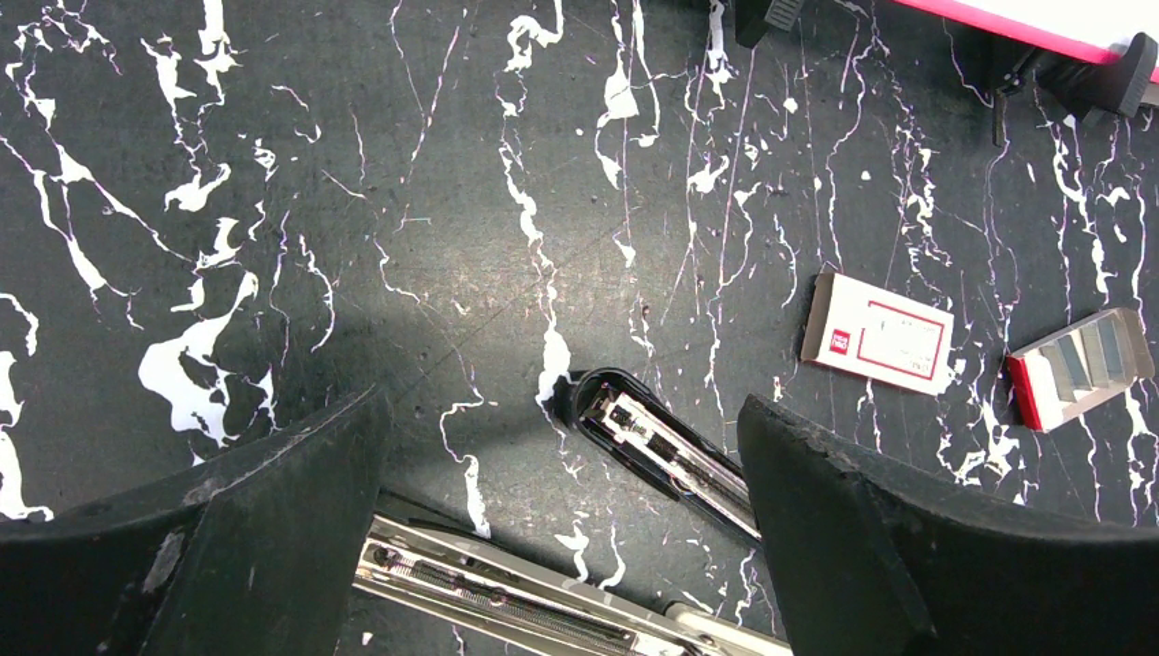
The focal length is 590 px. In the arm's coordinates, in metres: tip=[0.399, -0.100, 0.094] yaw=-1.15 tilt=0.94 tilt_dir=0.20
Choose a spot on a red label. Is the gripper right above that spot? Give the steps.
Red label: at (838, 345)
Where the gripper would land: (503, 386)
Gap right in the picture: about 0.141 m
Gap up in the picture: about 0.017 m
Picture right, in the arm's axes = (cos(yaw), sin(yaw)) = (cos(-1.15), sin(-1.15)) = (0.408, -0.913)
Picture up, in the arm's axes = (-sin(yaw), cos(yaw)) = (0.913, 0.408)
Move = gap right * picture right + gap up * picture up = 0.141 * (0.408, -0.913) + 0.017 * (0.913, 0.408) = (0.073, -0.122) m
Target = tip + move = (0.399, -0.100) + (0.073, -0.122) = (0.472, -0.222) m
Length of the move = sqrt(0.073^2 + (-0.122)^2) = 0.142 m
Lined up (within 0.02 m)? 0.142 >= 0.02, so no
